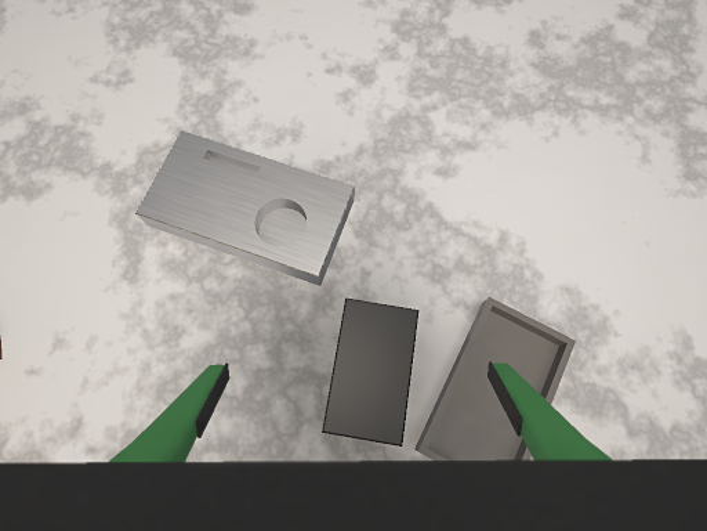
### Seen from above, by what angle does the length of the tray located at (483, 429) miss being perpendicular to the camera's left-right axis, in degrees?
26

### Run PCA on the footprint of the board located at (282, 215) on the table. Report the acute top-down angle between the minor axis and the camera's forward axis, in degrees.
20

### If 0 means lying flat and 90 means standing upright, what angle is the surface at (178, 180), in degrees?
0

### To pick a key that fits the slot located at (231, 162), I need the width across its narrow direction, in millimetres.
5

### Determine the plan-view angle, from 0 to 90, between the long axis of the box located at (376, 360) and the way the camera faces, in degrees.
7

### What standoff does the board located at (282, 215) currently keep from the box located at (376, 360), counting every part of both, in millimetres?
14

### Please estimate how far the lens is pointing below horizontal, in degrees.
72

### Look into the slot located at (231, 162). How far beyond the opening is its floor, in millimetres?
7

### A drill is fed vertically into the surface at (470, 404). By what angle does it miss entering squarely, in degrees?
0

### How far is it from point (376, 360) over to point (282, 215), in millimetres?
84

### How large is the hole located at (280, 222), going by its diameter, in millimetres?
24

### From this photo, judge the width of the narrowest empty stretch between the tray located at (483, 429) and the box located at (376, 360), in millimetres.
6

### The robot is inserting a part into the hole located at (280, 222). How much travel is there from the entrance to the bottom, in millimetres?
10

